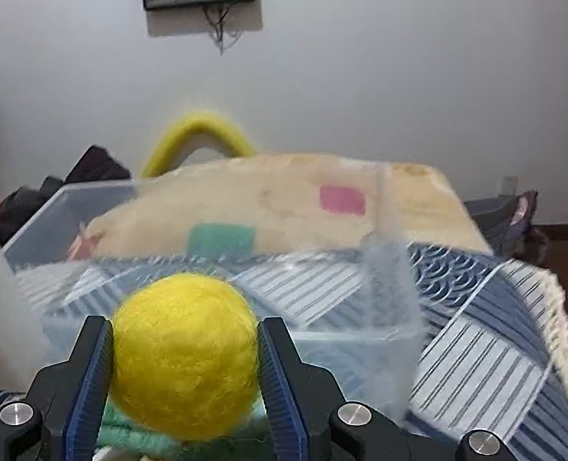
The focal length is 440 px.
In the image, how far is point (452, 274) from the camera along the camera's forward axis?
31.1 cm

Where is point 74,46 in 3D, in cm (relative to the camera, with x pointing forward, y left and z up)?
(143.8, 75.8, 70.5)

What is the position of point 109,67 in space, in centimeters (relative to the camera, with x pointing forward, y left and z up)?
(148.4, 62.4, 61.1)

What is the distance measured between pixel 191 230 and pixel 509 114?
1.663 meters

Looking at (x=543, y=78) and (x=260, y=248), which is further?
(x=543, y=78)

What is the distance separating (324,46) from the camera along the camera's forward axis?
1484 mm

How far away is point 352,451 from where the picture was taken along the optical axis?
0.072m

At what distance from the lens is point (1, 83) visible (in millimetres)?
1471

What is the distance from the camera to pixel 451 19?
1.433 meters

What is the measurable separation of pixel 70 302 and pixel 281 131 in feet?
4.531

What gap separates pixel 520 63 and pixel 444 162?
525 millimetres

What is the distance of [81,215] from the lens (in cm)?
33.5

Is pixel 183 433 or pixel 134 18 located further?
pixel 134 18

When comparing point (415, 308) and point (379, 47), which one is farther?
point (379, 47)

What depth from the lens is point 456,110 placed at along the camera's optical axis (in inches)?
62.44

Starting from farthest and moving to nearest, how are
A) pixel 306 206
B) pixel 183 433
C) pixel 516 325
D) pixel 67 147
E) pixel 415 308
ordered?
1. pixel 67 147
2. pixel 306 206
3. pixel 516 325
4. pixel 415 308
5. pixel 183 433

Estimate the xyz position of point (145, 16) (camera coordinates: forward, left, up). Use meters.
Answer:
(1.411, 0.466, 0.773)

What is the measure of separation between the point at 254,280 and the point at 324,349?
15.0 centimetres

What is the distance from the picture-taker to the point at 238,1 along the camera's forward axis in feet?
4.471

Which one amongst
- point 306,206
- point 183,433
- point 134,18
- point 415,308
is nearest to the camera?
point 183,433

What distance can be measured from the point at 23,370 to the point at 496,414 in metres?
0.232

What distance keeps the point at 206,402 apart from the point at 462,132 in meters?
1.741

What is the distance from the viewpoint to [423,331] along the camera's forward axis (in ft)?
0.563
